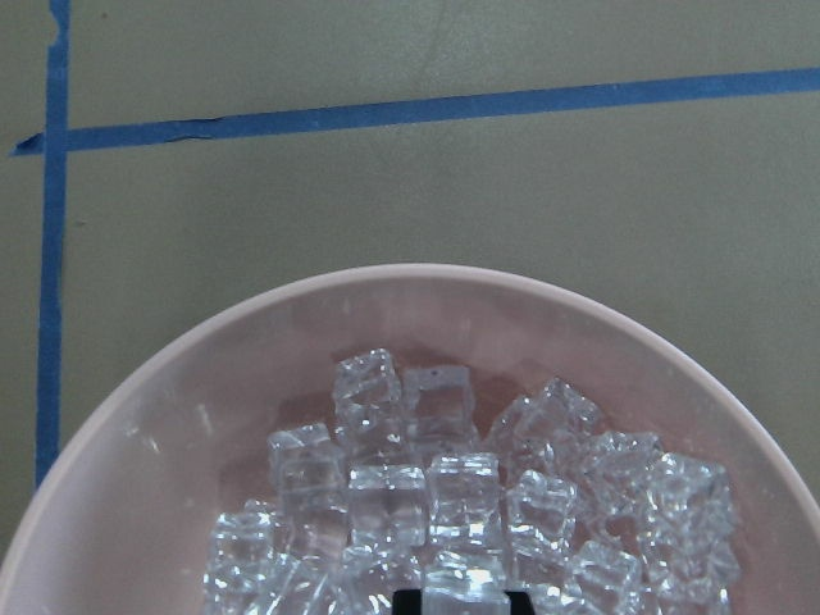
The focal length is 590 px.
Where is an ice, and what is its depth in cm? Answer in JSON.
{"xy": [388, 493], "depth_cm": 19.6}
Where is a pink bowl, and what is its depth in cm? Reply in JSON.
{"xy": [112, 537], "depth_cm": 16.3}
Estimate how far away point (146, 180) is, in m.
0.255
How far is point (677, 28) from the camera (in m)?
0.257
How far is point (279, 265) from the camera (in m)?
0.249
